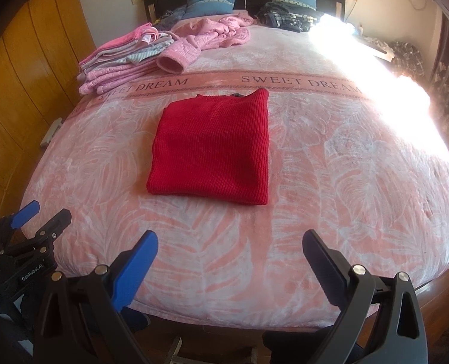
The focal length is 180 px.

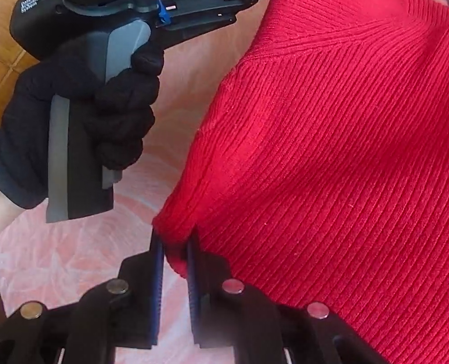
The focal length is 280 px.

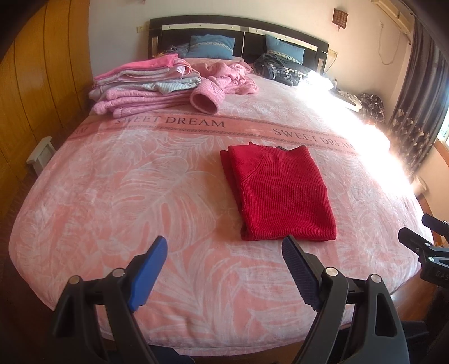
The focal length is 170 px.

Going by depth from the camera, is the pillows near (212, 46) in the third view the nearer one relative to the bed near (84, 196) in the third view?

no

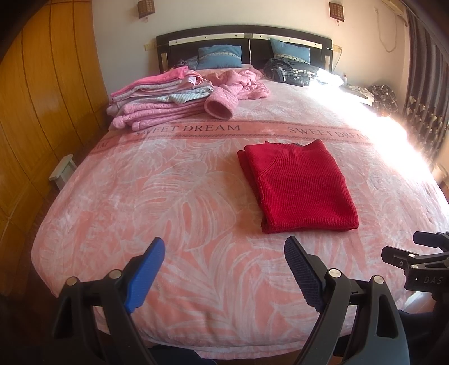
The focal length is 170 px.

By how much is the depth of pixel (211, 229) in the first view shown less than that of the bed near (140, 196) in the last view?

0.097 m

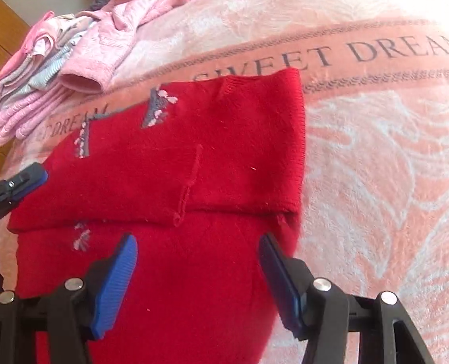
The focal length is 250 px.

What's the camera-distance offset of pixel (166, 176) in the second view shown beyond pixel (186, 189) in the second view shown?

approx. 0.127 m

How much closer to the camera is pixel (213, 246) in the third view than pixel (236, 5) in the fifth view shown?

0.109 m

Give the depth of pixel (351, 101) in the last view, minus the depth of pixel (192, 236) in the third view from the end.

-0.092 m

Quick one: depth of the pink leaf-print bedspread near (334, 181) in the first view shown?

approx. 0.294 m

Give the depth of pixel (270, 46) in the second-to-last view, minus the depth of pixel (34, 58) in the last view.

0.845 m

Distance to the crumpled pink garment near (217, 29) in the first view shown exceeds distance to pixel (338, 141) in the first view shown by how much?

approx. 0.366 m

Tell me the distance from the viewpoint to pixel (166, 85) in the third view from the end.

approx. 0.532 m

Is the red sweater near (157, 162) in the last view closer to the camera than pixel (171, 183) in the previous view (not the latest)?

yes

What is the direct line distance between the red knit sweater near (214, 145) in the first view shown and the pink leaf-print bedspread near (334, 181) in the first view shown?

approx. 0.231 m

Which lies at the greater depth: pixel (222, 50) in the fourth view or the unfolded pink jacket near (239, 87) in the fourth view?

pixel (222, 50) in the fourth view

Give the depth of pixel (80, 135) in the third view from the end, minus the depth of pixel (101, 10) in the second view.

0.392 m

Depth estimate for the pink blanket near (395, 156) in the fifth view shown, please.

approx. 0.174 m

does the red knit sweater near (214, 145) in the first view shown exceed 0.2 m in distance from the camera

yes

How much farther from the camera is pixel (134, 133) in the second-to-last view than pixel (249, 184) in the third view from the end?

0.283 m

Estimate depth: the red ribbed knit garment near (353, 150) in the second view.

approx. 0.125 m

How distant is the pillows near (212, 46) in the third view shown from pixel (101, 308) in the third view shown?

approx. 1.781 m

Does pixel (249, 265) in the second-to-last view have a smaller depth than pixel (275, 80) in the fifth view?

no

